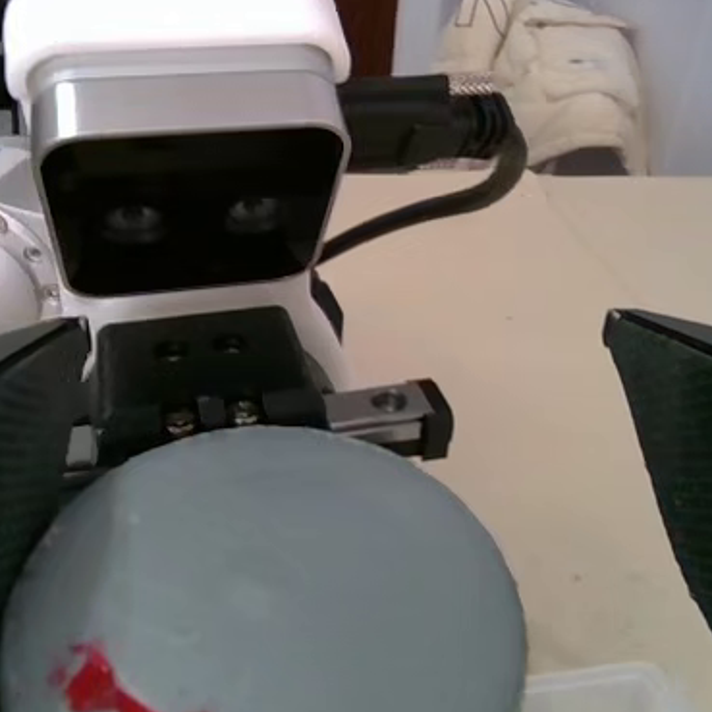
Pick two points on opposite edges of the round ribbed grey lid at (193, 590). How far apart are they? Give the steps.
Real size ≈ 5.0 cm
Edges: (16, 590), (516, 590)
Size in pixels = 516 − 16 = 500 px
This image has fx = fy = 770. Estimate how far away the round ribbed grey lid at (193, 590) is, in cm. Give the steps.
Depth = focal length × real size / size in pixels = 770 × 5.0 / 500 = 7.7 cm
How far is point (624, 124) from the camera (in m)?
1.027
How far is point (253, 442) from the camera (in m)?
0.088
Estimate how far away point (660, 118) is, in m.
1.065
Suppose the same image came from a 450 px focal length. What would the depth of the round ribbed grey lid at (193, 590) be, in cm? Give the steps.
Depth = focal length × real size / size in pixels = 450 × 5.0 / 500 = 4.5 cm
